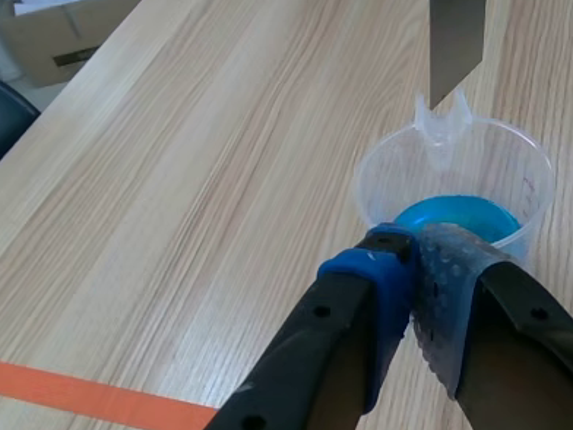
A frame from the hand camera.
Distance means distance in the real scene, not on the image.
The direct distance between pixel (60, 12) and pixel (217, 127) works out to one hundred eighty-five centimetres.
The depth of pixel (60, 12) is two hundred nine centimetres.
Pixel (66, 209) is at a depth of forty-six centimetres.
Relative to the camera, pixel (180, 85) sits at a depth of fifty-four centimetres.
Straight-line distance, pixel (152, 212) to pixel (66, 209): seven centimetres.
